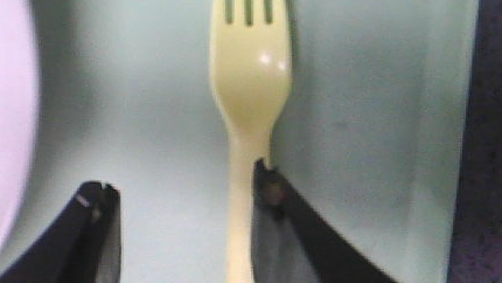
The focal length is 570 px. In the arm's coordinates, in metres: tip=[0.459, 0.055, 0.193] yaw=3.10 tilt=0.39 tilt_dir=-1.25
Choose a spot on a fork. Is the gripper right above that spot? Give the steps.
Fork: pixel (249, 48)
Spot straight below the gripper: (217, 159)
Error right in the image ≈ 0.011 m
Error up in the image ≈ 0.038 m
Image right, in the arm's axes = (cos(yaw), sin(yaw)) = (cos(3.10), sin(3.10)) = (-0.999, 0.042)
Image up, in the arm's axes = (-sin(yaw), cos(yaw)) = (-0.042, -0.999)
Move = error right × image right + error up × image up = 0.011 × (-0.999, 0.042) + 0.038 × (-0.042, -0.999) = (-0.013, -0.037) m
New position = tip + move = (0.459, 0.055) + (-0.013, -0.037) = (0.446, 0.018) m
Length of the move = √((-0.013)² + (-0.037)²) = 0.039 m
Lined up (within 0.02 m)? 0.039 ≥ 0.02, so no
